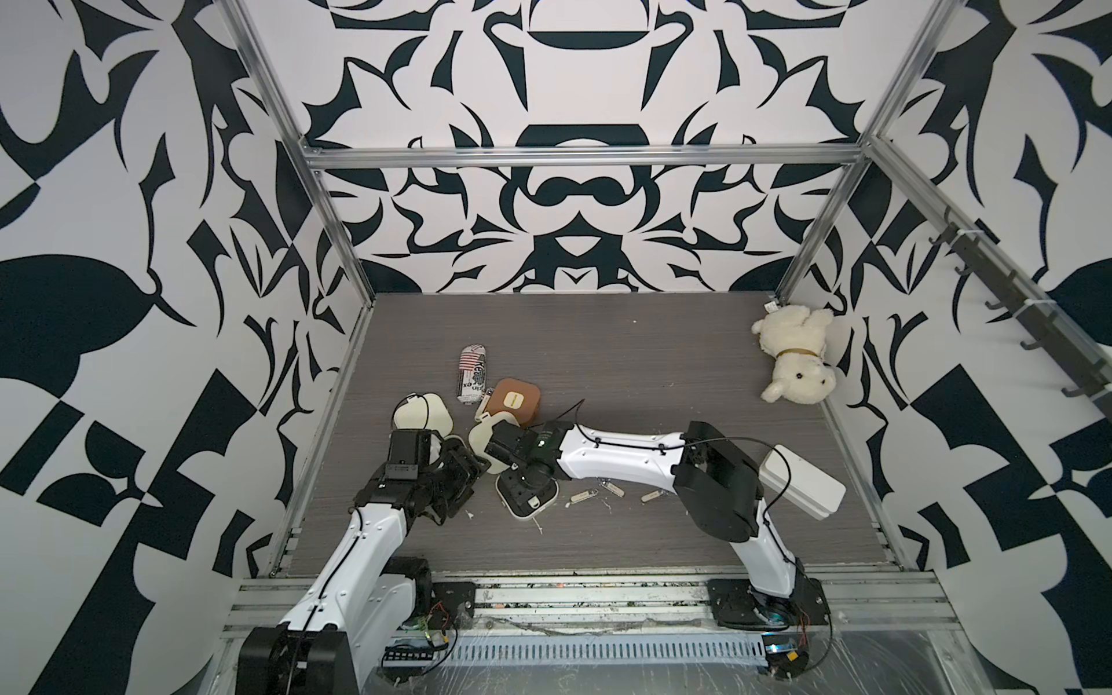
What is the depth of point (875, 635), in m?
0.736
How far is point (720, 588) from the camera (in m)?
0.771
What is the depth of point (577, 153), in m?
0.949
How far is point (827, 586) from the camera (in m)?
0.792
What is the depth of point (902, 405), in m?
0.853
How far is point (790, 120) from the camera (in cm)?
90.9
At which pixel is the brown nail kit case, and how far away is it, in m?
(521, 397), 0.998 m
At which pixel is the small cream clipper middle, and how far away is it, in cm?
(612, 487), 88.0 cm
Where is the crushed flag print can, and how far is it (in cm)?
(472, 374), 101.7 cm
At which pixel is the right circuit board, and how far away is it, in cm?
(786, 659), 71.7 cm
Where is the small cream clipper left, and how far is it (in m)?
(580, 497), 0.877 m
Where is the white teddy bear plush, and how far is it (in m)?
(794, 337), 1.030 m
